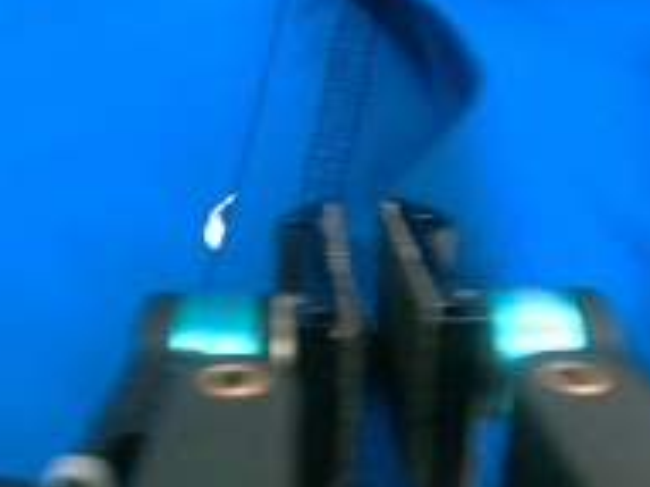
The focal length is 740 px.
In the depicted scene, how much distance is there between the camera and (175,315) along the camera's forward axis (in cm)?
8.6

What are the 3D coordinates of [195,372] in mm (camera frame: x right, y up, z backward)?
(-13, -13, -73)

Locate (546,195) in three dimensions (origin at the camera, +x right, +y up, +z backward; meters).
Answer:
(0.035, 0.007, -0.120)

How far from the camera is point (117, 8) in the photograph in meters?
0.154

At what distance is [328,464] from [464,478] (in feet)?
0.054

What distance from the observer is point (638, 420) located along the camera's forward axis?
0.219 ft

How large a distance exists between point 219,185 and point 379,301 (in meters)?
0.045

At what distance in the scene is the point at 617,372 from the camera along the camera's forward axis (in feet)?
0.245

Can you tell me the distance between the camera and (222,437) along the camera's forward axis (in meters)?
0.063

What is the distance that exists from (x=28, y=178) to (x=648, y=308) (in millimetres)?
106

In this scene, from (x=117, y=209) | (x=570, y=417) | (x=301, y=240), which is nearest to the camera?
(x=570, y=417)

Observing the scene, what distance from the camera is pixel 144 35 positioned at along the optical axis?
0.150 metres

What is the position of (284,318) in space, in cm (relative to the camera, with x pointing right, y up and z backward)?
(-0.5, -0.9, -8.6)

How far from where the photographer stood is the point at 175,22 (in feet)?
0.498

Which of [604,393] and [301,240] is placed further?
[301,240]

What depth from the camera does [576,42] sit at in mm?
142

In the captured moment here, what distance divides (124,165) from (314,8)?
0.052 m

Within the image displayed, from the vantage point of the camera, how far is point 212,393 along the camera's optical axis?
7.0cm

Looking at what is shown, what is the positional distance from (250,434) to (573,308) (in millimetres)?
43

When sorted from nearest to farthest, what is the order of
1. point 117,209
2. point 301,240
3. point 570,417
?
point 570,417 < point 301,240 < point 117,209

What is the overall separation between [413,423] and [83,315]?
0.203 ft

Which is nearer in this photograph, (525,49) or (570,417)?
(570,417)

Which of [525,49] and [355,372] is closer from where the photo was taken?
[355,372]
